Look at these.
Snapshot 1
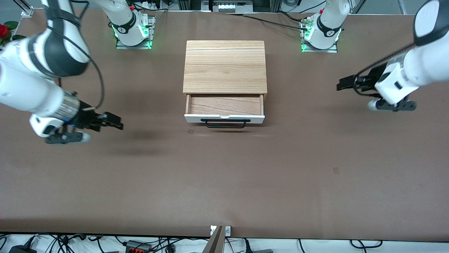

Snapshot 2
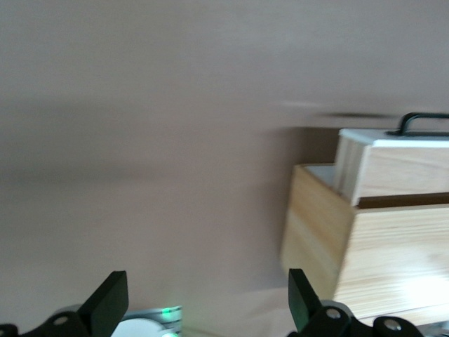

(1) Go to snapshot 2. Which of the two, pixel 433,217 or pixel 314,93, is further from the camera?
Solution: pixel 314,93
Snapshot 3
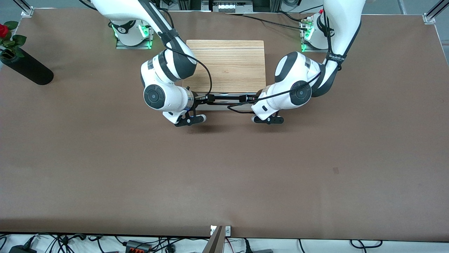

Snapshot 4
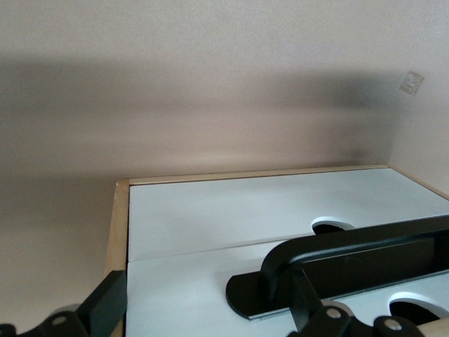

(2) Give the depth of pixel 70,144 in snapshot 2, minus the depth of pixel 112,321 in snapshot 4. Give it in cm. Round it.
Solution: 33
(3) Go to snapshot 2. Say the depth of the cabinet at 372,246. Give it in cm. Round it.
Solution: 42
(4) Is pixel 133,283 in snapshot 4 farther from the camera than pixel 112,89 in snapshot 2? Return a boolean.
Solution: false
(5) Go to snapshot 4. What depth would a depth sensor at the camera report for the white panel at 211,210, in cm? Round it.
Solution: 24
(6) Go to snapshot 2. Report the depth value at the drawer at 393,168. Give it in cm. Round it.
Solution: 43
